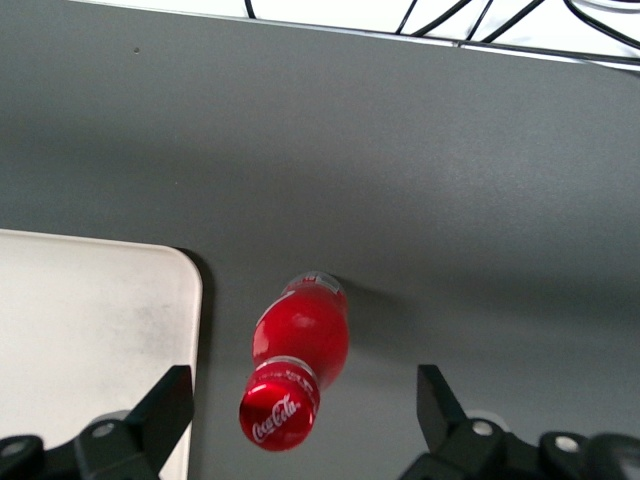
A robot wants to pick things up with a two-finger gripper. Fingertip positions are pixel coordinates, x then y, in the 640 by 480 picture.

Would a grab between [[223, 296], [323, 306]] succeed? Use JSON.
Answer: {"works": false, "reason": "misses"}

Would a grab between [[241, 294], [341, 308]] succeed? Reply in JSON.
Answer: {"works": false, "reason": "misses"}

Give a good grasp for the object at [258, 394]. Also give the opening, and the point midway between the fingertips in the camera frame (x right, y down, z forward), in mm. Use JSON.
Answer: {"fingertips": [[228, 362], [344, 393]], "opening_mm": 47, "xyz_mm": [-15, 54, 151]}

